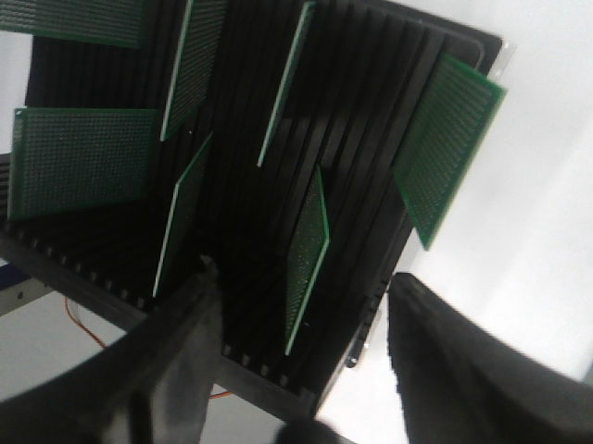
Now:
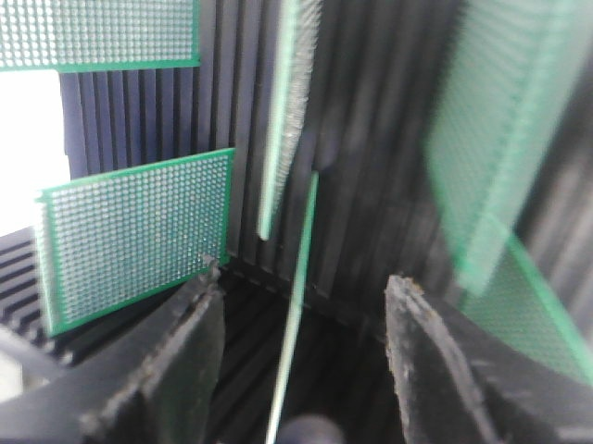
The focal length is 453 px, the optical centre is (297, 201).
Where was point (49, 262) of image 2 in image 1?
[16, 163]
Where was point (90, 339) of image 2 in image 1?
[38, 225]
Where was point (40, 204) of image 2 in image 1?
[18, 121]
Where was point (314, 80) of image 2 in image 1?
[215, 66]
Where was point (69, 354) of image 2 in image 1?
[21, 233]
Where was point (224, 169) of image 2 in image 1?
[149, 124]
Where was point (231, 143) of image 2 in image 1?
[156, 106]
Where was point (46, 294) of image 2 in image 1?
[10, 187]
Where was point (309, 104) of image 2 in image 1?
[210, 80]
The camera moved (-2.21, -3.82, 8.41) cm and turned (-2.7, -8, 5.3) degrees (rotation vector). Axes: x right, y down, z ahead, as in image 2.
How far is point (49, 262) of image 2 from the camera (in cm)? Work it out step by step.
Same point in image 1: (16, 163)
Lens distortion: small
With the camera's turn undone = (16, 163) rotated by (2.7, 8, -5.3) degrees = (93, 167)
Parallax in y = 167 - 262 = -95 px
Pixels from centre = 167 - 201 = -34 px
Depth = (focal length · move down - pixels from centre · move ahead) / parallax = (453 · (-3.82) - (-34) · 8.41) / (-95) = (-1730.46 - (-285.94)) / (-95) = -1444.52 / (-95) = 15.2 cm
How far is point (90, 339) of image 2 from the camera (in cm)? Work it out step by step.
Same point in image 1: (38, 225)
Lens distortion: small
With the camera's turn undone = (38, 225) rotated by (2.7, 8, -5.3) degrees = (119, 222)
Parallax in y = 222 - 339 = -117 px
Pixels from centre = 222 - 201 = 21 px
Depth = (focal length · move down - pixels from centre · move ahead) / parallax = (453 · (-3.82) - 21 · 8.41) / (-117) = (-1730.46 - 176.61) / (-117) = -1907.07 / (-117) = 16.3 cm
